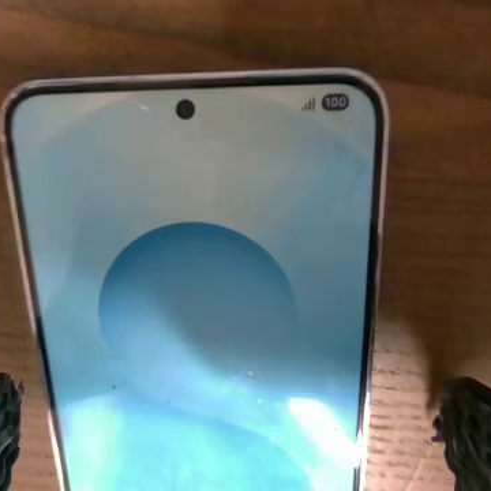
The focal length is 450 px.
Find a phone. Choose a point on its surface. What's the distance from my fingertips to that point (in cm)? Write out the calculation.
Where the fingertips would meet: at (224, 403), depth ≈ 9.5 cm
Phone: at (195, 179), depth ≈ 8.0 cm
Forward = object depth − fingertip depth = 8.0 − 9.5 = -1.5 cm
Right of the fingertips ≈ -0.5 cm
Down from the fingertips ≈ -4.6 cm
Distance = √(forward² + right² + down²) = √((-1.5)² + (-0.5)² + (-4.6)²) = 4.9 cm
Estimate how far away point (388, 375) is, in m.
0.099
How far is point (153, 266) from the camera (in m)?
0.085
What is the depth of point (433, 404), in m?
0.100
